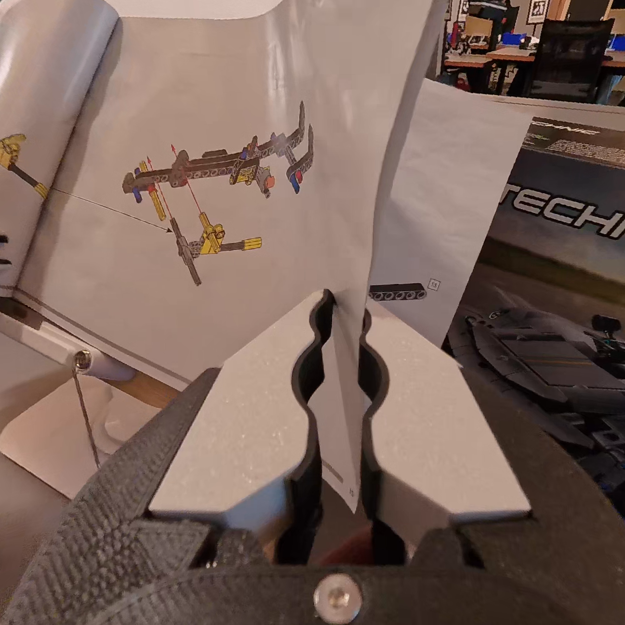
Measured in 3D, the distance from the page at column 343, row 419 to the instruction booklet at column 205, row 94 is 18.9 centimetres.
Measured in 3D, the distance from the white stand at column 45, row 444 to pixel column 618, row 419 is 48.1 centimetres.
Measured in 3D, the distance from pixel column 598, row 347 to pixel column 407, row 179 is 16.9 centimetres.
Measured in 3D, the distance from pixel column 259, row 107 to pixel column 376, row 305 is 14.5 centimetres.
